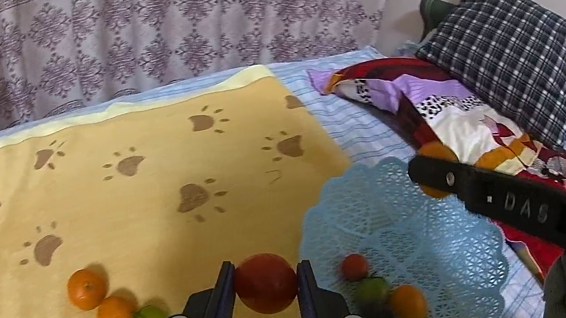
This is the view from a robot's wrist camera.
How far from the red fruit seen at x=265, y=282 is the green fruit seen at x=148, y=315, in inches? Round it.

6

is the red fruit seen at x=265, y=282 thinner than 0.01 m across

No

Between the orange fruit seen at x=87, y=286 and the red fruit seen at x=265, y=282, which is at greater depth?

orange fruit

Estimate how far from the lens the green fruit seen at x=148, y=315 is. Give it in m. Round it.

0.20

